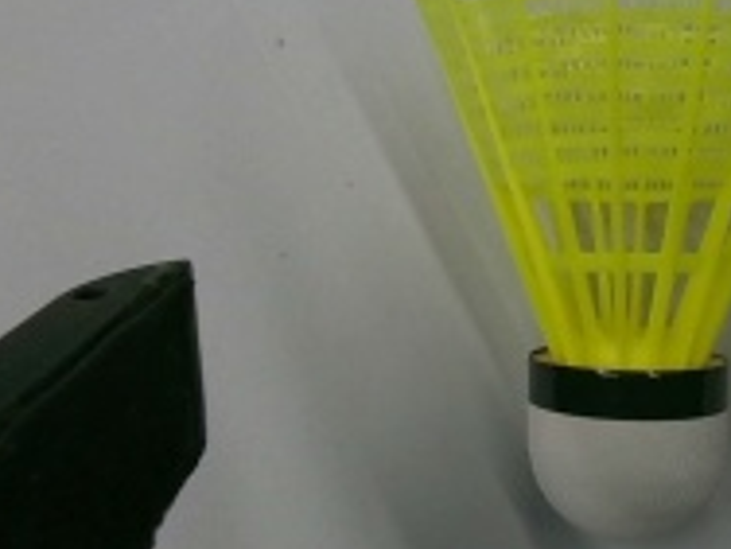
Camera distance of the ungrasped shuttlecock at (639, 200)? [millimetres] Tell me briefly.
The camera sees the ungrasped shuttlecock at (639, 200) at a depth of 95 mm.
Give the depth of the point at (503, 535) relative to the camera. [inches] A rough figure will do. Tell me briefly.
The distance between the lens and the point at (503, 535) is 5 in.
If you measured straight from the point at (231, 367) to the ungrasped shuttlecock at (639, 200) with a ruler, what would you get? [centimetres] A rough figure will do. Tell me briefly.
The estimated distance from the ungrasped shuttlecock at (639, 200) to the point at (231, 367) is 7 cm.
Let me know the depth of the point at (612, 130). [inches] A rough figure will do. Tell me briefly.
From where the picture was taken, the point at (612, 130) is about 4 in away.
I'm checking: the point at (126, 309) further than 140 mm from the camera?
No
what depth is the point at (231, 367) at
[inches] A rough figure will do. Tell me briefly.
From where the picture was taken, the point at (231, 367) is about 5 in away.
